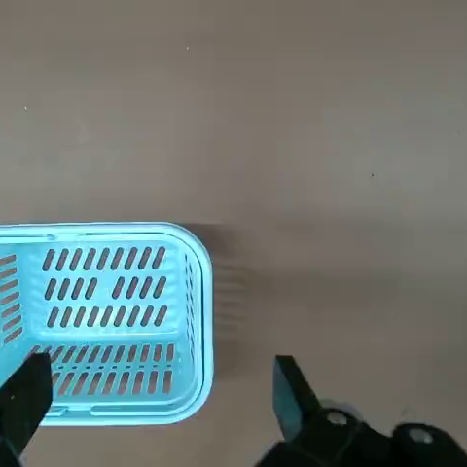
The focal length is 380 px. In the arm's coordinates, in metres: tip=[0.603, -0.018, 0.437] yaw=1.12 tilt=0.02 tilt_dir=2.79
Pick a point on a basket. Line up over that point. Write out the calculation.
Basket: at (197, 292)
Going straight down, the gripper lands at: (184, 242)
Gap right in the image ≈ 0.017 m
Gap up in the image ≈ -0.038 m
Image right, in the arm's axes = (cos(yaw), sin(yaw)) = (cos(1.12), sin(1.12)) = (0.436, 0.900)
Image up, in the arm's axes = (-sin(yaw), cos(yaw)) = (-0.900, 0.436)
Move = gap right * image right + gap up * image up = 0.017 * (0.436, 0.900) + (-0.038) * (-0.900, 0.436) = (0.042, -0.001) m
Target = tip + move = (0.603, -0.018) + (0.042, -0.001) = (0.645, -0.019) m
Distance to move = sqrt(0.042^2 + (-0.001)^2) = 0.042 m
Lined up to begin with (within 0.02 m)? 0.042 >= 0.02, so no
